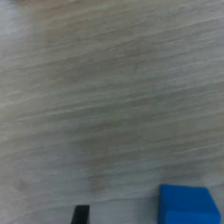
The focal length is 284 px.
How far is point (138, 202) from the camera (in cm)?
16.2
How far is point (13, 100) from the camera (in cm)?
15.3
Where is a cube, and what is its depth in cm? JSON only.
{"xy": [188, 206], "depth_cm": 13.7}
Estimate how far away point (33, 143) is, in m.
0.16
